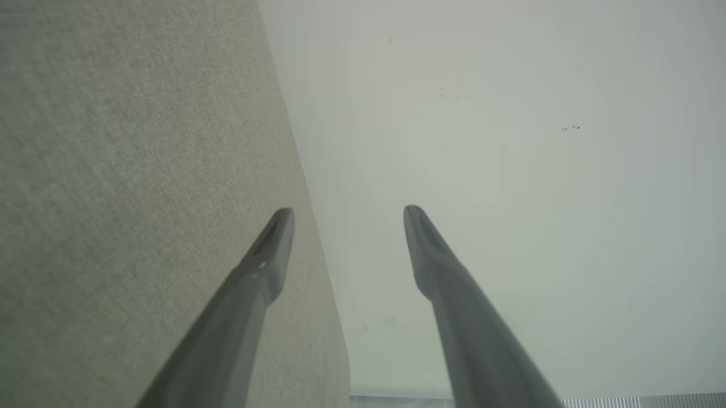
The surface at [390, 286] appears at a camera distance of 82.7 centimeters.
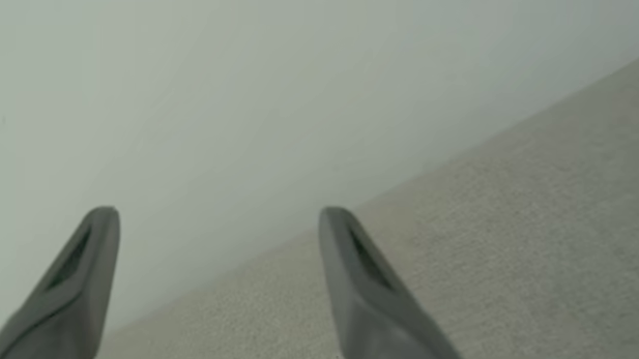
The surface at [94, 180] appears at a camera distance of 61.3 centimeters.
